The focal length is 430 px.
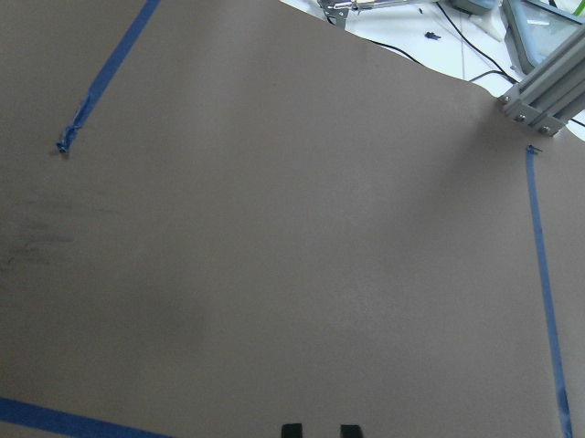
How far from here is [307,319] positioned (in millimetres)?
281

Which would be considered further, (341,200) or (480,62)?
(480,62)

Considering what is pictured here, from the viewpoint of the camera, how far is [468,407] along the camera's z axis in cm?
29.0

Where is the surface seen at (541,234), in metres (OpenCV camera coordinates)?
(0.234, 0.012, 0.400)

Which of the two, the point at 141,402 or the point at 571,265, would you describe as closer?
the point at 141,402

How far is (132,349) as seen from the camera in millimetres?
238

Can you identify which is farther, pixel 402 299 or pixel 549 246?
pixel 549 246

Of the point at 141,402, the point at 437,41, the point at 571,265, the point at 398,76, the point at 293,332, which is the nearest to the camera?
the point at 141,402

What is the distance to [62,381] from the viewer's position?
220 mm

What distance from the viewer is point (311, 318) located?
0.282m

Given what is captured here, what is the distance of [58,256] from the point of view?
0.248 m

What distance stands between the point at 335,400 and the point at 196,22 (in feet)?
1.073

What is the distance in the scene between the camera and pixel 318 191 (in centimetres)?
33.4

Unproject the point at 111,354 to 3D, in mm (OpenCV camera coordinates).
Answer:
(-100, 73, 234)

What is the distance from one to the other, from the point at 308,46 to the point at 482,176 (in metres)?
0.209

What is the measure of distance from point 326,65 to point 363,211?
0.159 metres

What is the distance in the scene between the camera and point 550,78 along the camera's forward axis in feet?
1.363

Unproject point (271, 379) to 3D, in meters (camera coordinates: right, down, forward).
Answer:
(-0.013, 0.095, 0.255)

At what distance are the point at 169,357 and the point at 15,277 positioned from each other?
9.6cm

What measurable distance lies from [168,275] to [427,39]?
2.005ft

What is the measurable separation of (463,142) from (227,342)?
12.09 inches

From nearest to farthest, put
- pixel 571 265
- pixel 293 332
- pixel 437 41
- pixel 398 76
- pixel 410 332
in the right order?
1. pixel 293 332
2. pixel 410 332
3. pixel 571 265
4. pixel 398 76
5. pixel 437 41

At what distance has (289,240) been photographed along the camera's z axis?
304 mm
